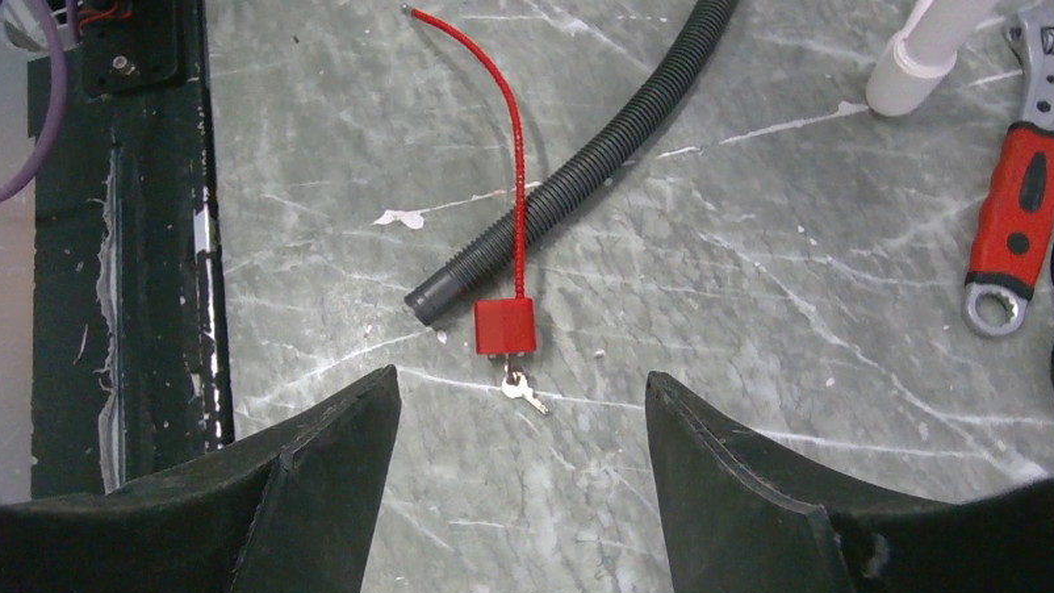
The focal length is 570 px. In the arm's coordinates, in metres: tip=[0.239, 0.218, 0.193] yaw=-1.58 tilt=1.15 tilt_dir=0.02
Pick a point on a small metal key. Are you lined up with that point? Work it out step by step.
Small metal key: pixel (513, 387)
Going straight down, the gripper lands at: (556, 433)
Gap right in the picture ≈ -0.025 m
Gap up in the picture ≈ 0.027 m
Picture right, in the arm's axes = (cos(yaw), sin(yaw)) = (cos(-1.58), sin(-1.58)) = (-0.009, -1.000)
Picture up, in the arm's axes = (-sin(yaw), cos(yaw)) = (1.000, -0.009)
Move = gap right · picture right + gap up · picture up = -0.025 · (-0.009, -1.000) + 0.027 · (1.000, -0.009) = (0.027, 0.025) m
Goal = tip + move = (0.239, 0.218) + (0.027, 0.025) = (0.266, 0.243) m
Distance to move = √(0.027² + 0.025²) = 0.037 m
Lined up (within 0.02 m)? 0.037 ≥ 0.02, so no
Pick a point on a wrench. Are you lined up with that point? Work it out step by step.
Wrench: pixel (1048, 32)
Going straight down, the gripper lands at: (556, 433)
Gap right in the picture ≈ 0.312 m
Gap up in the picture ≈ 0.244 m
Picture right, in the arm's axes = (cos(yaw), sin(yaw)) = (cos(-1.58), sin(-1.58)) = (-0.009, -1.000)
Picture up, in the arm's axes = (-sin(yaw), cos(yaw)) = (1.000, -0.009)
Move = gap right · picture right + gap up · picture up = 0.312 · (-0.009, -1.000) + 0.244 · (1.000, -0.009) = (0.241, -0.314) m
Goal = tip + move = (0.239, 0.218) + (0.241, -0.314) = (0.480, -0.096) m
Distance to move = √(0.241² + (-0.314)²) = 0.396 m
Lined up (within 0.02 m)? 0.396 ≥ 0.02, so no
